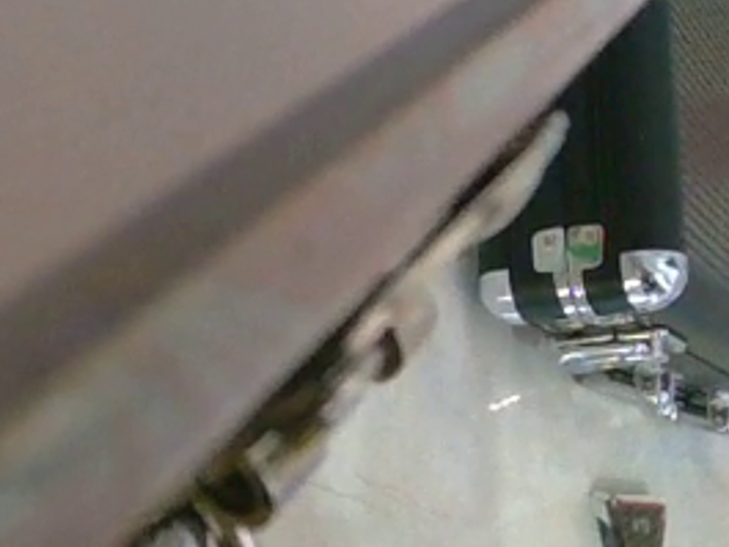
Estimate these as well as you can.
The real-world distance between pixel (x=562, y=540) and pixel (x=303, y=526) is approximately 17.0 cm.
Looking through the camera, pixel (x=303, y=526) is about 27.6 cm away.
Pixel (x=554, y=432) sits 42.0 cm from the camera.
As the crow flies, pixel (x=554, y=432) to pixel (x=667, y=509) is 13.3 cm.
